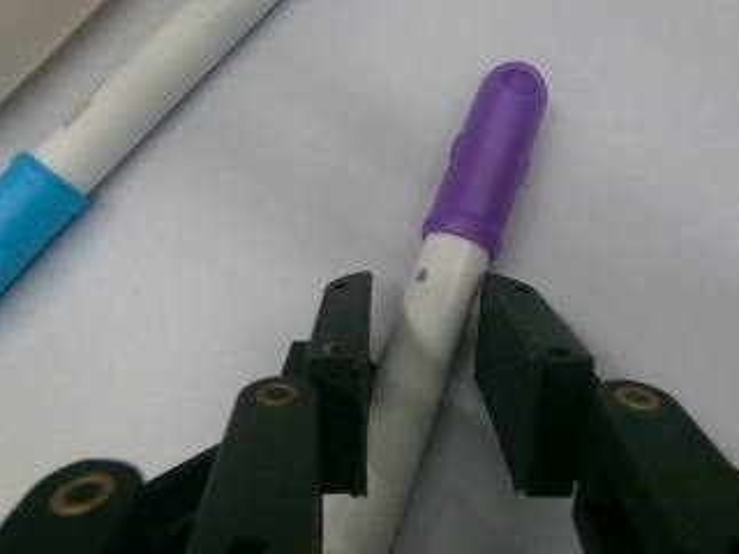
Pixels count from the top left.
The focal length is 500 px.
the spot at (580, 160) depth estimate - 12cm
the spot at (710, 349) z-depth - 11cm
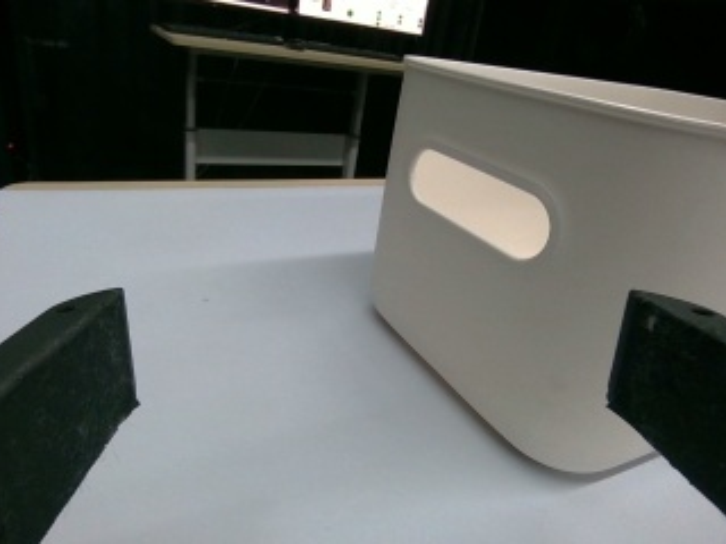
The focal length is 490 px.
the spot at (207, 150) depth estimate - 190cm
the spot at (439, 125) z-depth - 23cm
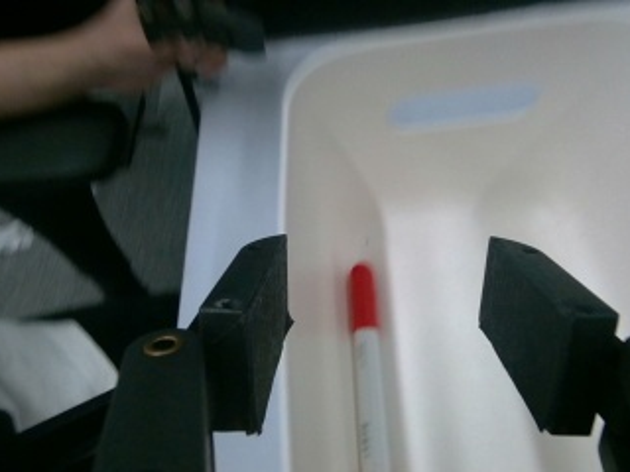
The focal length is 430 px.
the spot at (83, 394) depth estimate - 38cm
the spot at (251, 81) z-depth - 41cm
